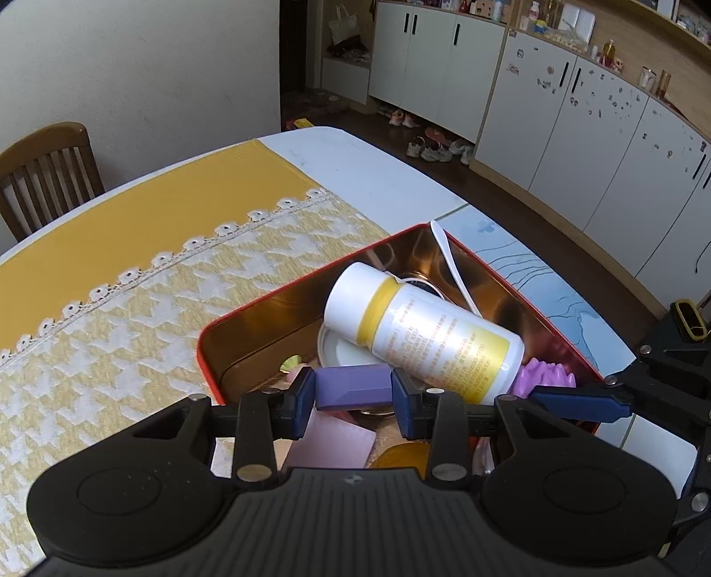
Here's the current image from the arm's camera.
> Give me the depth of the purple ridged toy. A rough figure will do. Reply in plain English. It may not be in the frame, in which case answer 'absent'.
It's 0.17 m away.
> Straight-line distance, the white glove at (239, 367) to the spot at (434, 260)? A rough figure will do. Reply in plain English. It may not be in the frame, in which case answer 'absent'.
absent
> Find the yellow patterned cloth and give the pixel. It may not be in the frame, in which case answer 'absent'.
(111, 333)
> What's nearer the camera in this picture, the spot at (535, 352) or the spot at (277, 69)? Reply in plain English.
The spot at (535, 352) is closer.
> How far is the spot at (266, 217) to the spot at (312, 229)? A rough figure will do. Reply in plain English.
~0.05 m
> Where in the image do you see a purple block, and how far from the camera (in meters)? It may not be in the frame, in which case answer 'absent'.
(351, 385), 0.15 m
